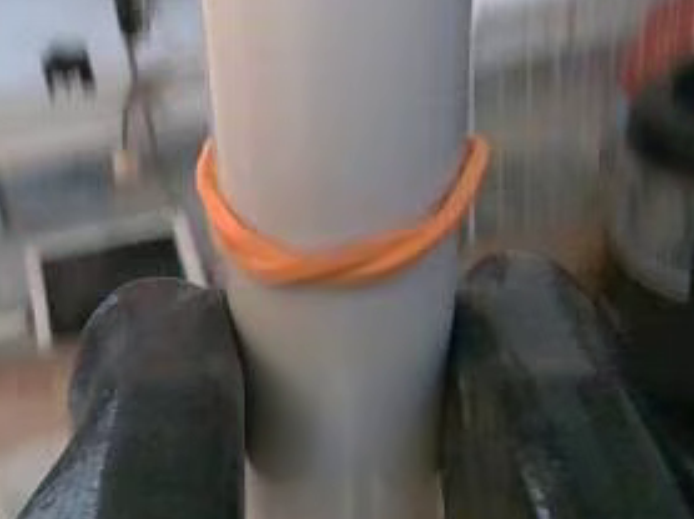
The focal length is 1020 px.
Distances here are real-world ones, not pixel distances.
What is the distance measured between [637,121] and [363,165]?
40.83 inches

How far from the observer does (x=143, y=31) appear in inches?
45.61

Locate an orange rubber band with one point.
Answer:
[323, 265]

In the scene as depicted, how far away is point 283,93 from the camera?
0.07 meters

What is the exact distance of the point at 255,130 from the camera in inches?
2.96

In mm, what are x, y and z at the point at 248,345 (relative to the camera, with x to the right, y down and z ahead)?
(-9, 8, 88)

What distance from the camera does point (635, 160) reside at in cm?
106.5

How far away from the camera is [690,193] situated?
1.01 m

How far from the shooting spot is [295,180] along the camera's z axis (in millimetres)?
76

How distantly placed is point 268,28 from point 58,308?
1359 mm

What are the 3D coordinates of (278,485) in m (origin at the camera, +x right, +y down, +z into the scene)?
(-0.007, 0.022, 0.097)

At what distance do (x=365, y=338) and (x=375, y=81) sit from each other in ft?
0.07

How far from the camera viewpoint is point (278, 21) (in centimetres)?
7.0

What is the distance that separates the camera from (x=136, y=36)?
45.54 inches

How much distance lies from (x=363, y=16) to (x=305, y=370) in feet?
0.10
